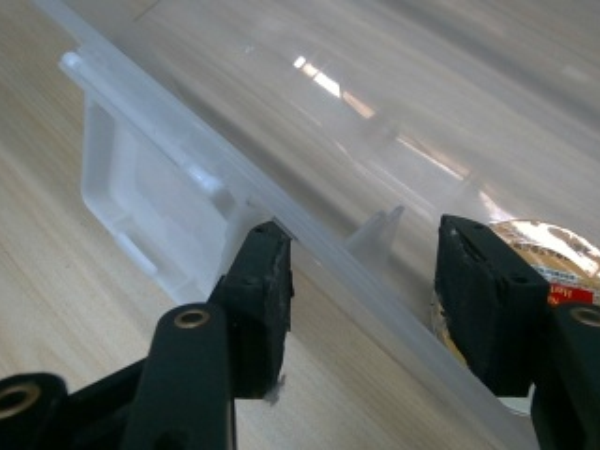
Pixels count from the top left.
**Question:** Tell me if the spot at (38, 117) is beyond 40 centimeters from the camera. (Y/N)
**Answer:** N.

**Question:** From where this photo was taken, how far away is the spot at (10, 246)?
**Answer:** 20.8 centimeters.

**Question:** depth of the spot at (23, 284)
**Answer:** 20.0 centimeters.

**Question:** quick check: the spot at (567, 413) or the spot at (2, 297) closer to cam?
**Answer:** The spot at (567, 413).

